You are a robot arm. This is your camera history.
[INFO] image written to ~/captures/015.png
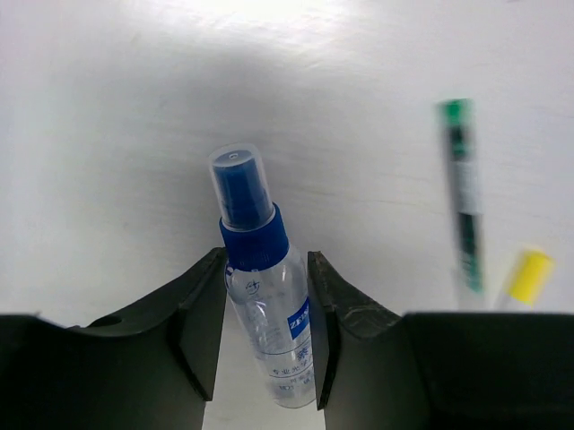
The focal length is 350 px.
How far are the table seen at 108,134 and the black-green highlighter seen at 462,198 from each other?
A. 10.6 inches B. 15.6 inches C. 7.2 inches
C
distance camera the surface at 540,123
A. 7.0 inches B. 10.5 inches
A
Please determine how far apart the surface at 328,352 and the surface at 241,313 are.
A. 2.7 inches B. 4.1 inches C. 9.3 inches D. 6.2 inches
A
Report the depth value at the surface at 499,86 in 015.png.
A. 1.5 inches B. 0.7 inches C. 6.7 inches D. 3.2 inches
C
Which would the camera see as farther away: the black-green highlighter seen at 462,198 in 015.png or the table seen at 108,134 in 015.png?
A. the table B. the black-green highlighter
B
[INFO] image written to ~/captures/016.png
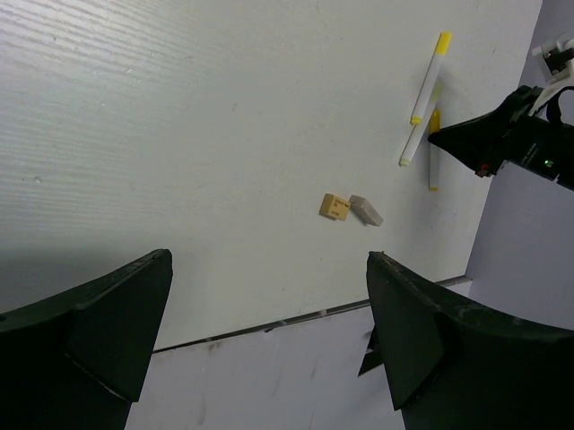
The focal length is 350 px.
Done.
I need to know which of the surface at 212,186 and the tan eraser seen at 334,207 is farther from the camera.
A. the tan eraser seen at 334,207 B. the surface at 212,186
A
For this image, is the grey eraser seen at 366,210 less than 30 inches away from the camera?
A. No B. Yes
B
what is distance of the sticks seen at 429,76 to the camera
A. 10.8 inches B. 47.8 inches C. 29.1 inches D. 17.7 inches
D
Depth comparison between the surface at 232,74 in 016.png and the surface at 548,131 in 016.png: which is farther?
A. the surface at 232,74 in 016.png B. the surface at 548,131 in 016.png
B
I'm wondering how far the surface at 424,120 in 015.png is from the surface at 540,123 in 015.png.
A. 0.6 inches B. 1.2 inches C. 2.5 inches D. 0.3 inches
C
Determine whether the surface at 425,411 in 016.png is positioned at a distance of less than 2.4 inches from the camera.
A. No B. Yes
A
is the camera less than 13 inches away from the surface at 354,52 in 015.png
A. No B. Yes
B
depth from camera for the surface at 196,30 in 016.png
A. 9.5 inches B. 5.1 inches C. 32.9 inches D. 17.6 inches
A
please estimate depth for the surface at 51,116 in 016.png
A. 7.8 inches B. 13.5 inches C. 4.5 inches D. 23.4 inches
A
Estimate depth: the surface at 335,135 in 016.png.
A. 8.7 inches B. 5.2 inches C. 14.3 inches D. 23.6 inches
C
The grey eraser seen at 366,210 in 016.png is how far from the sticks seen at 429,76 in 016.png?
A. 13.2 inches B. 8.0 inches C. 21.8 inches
B
